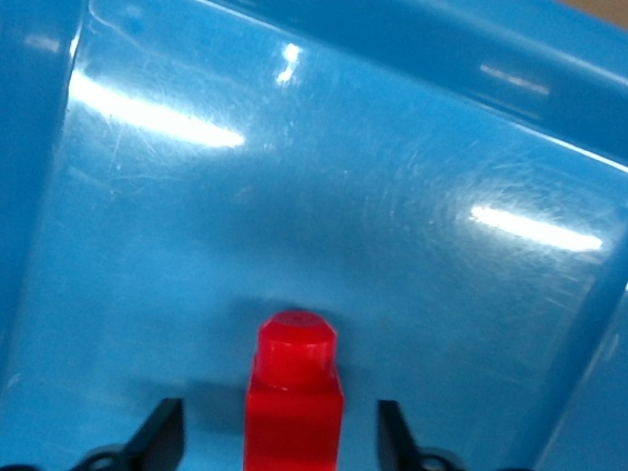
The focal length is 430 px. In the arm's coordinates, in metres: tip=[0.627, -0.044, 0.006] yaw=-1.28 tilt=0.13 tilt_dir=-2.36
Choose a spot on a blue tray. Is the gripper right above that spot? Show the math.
Blue tray: pixel (425, 172)
Where the gripper would land: (279, 434)
Gap right in the picture ≈ 0.054 m
Gap up in the picture ≈ 0.097 m
Picture right, in the arm's axes = (cos(yaw), sin(yaw)) = (cos(-1.28), sin(-1.28)) = (0.287, -0.958)
Picture up, in the arm's axes = (-sin(yaw), cos(yaw)) = (0.958, 0.287)
Move = gap right × picture right + gap up × picture up = 0.054 × (0.287, -0.958) + 0.097 × (0.958, 0.287) = (0.108, -0.024) m
Goal = tip + move = (0.627, -0.044) + (0.108, -0.024) = (0.735, -0.068) m
Length of the move = √(0.108² + (-0.024)²) = 0.111 m
Lined up (within 0.02 m)? 0.111 ≥ 0.02, so no
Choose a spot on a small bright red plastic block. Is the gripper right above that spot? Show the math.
Small bright red plastic block: pixel (294, 397)
Where the gripper would land: (279, 434)
Gap right in the picture ≈ 0.005 m
Gap up in the picture ≈ 0.028 m
Picture right, in the arm's axes = (cos(yaw), sin(yaw)) = (cos(-1.28), sin(-1.28)) = (0.287, -0.958)
Picture up, in the arm's axes = (-sin(yaw), cos(yaw)) = (0.958, 0.287)
Move = gap right × picture right + gap up × picture up = 0.005 × (0.287, -0.958) + 0.028 × (0.958, 0.287) = (0.028, 0.003) m
Goal = tip + move = (0.627, -0.044) + (0.028, 0.003) = (0.655, -0.041) m
Length of the move = √(0.028² + 0.003²) = 0.028 m
Lined up (within 0.02 m)? 0.028 ≥ 0.02, so no
